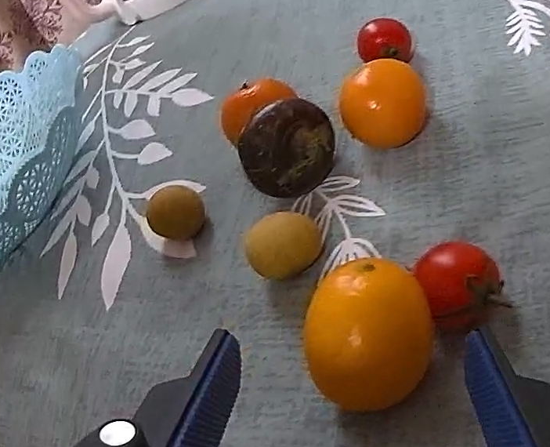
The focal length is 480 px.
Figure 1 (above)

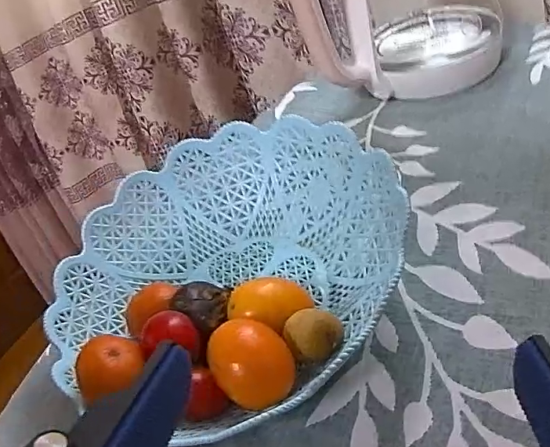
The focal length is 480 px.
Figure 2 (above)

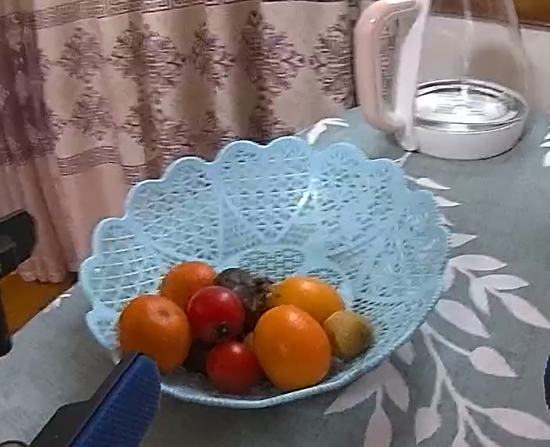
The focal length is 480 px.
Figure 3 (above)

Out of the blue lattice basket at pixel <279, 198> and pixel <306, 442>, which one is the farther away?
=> The blue lattice basket at pixel <279, 198>.
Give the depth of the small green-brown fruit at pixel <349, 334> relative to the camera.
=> 9.4 in.
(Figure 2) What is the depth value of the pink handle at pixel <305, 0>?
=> 14.3 in.
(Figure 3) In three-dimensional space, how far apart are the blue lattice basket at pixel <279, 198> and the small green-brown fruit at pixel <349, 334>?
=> 5.9 in.
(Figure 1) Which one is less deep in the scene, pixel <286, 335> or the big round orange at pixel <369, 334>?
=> The big round orange at pixel <369, 334>.
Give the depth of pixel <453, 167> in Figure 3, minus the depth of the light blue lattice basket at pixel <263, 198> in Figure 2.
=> 4.3 in.
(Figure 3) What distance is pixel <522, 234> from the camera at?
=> 13.1 in.
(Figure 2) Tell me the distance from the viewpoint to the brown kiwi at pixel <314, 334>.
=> 8.4 in.
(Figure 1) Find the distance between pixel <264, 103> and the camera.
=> 8.6 in.
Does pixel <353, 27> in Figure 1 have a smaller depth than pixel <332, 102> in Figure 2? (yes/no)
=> Yes.
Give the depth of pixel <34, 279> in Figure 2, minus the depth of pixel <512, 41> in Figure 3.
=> 44.9 in.
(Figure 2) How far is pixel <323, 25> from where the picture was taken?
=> 14.9 in.
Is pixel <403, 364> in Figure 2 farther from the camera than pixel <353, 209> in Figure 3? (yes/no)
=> No.
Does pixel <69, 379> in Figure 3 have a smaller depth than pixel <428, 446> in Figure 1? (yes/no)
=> No.
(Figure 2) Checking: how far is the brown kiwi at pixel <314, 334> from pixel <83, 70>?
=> 37.6 in.
